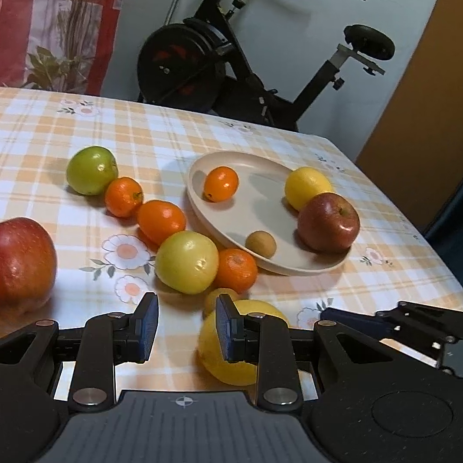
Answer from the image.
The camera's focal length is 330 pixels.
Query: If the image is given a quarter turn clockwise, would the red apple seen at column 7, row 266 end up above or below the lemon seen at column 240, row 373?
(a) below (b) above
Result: b
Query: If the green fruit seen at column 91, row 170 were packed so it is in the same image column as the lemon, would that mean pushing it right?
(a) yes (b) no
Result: a
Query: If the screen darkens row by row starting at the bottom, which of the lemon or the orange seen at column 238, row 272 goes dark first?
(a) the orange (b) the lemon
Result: b
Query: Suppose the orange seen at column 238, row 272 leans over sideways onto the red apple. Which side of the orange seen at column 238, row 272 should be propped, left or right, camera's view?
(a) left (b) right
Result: a
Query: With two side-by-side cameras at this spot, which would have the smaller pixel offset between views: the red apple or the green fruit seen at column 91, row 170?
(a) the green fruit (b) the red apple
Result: a
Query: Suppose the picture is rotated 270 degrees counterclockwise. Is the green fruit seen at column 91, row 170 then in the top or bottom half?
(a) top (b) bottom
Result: a
